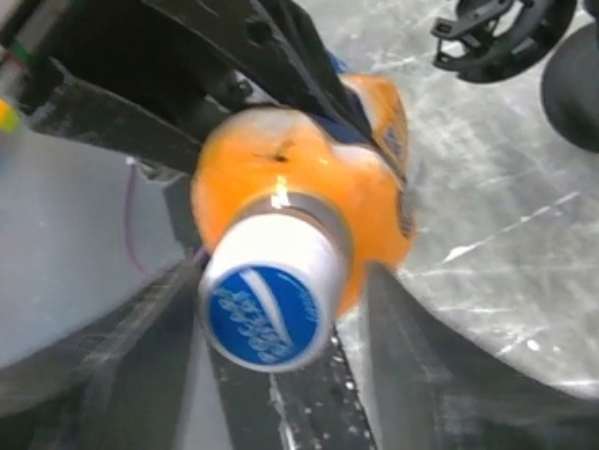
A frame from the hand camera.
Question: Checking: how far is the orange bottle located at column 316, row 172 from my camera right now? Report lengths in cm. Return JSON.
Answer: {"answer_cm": 16.2}

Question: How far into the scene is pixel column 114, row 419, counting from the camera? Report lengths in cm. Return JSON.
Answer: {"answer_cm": 8.9}

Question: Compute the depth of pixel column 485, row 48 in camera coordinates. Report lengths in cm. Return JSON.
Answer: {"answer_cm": 34.7}

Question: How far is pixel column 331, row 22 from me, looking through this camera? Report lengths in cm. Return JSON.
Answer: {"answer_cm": 62.6}

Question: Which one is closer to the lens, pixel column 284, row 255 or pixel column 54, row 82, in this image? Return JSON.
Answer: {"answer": "pixel column 284, row 255"}

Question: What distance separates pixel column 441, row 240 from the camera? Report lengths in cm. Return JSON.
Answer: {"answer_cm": 50.3}

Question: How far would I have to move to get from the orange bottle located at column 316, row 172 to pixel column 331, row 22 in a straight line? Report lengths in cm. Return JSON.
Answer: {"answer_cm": 50.2}

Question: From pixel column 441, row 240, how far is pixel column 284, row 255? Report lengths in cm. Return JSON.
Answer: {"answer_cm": 38.5}

